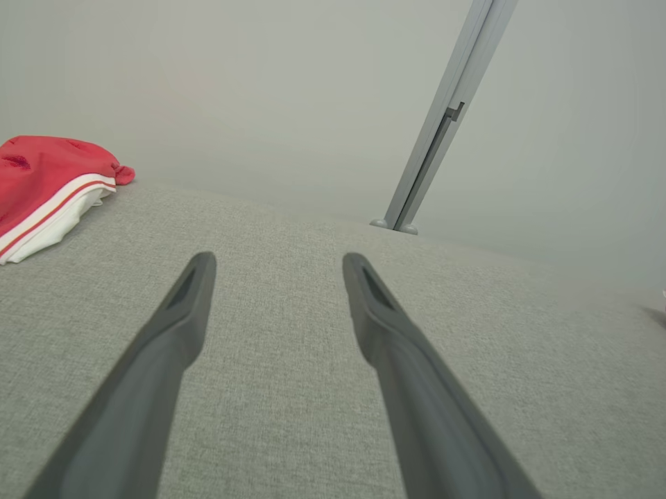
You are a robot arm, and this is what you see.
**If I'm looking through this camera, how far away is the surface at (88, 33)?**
Roughly 528 mm from the viewpoint.

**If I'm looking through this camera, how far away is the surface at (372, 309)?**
Roughly 84 mm from the viewpoint.

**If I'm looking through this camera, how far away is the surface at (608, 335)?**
Roughly 365 mm from the viewpoint.

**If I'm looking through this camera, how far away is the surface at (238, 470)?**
Roughly 167 mm from the viewpoint.

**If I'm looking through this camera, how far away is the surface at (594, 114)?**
Roughly 659 mm from the viewpoint.

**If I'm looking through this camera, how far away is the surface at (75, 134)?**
Roughly 619 mm from the viewpoint.

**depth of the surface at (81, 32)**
Roughly 526 mm from the viewpoint.

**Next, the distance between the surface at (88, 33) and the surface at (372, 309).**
That's roughly 742 mm.

